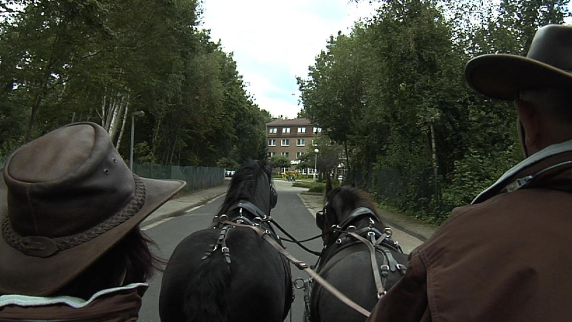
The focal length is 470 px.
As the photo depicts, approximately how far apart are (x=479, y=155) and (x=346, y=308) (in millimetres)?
12910

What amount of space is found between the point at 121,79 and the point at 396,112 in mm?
10294

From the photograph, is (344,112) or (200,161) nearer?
(344,112)

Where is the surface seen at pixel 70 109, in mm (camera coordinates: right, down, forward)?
(-8546, -2035, 18966)

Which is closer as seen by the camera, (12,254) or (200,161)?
(12,254)

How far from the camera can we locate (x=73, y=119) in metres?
23.6

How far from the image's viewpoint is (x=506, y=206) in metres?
1.05

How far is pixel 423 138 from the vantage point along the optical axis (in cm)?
1876

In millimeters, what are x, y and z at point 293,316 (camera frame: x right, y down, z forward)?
(90, 1981, 5988)

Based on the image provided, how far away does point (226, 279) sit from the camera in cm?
308

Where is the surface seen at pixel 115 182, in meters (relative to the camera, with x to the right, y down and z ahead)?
(-0.51, 0.06, 1.42)

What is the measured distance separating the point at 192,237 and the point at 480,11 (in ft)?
50.7

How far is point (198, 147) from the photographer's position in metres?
45.3

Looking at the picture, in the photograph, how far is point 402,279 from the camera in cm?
115

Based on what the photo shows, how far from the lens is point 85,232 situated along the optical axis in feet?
4.40

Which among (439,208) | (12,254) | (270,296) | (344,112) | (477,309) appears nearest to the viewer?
(477,309)

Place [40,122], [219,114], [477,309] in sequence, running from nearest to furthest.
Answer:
[477,309] < [40,122] < [219,114]

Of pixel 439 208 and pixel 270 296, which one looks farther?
pixel 439 208

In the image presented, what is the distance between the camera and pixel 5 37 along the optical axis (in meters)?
12.4

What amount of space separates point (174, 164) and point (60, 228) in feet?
131

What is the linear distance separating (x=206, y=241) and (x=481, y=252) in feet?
9.09

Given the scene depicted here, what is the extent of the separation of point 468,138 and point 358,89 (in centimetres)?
1291

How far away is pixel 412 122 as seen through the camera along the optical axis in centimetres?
1762
